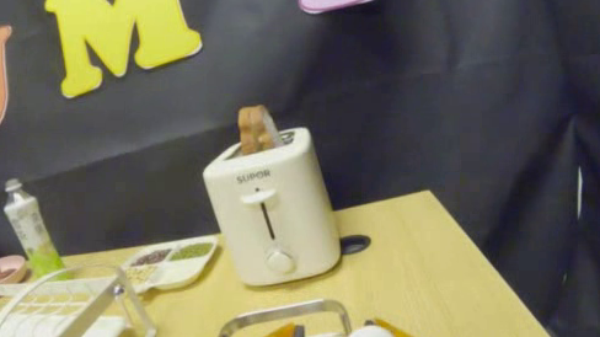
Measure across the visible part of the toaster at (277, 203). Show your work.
Actual size ≈ 12.3 cm
Edge pixels: (218, 222), (325, 188)
Apparent size = √((325 − 218)² + (222 − 188)²) = 112 px
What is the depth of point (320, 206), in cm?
41.5
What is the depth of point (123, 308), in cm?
38.4
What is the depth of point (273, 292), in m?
0.415
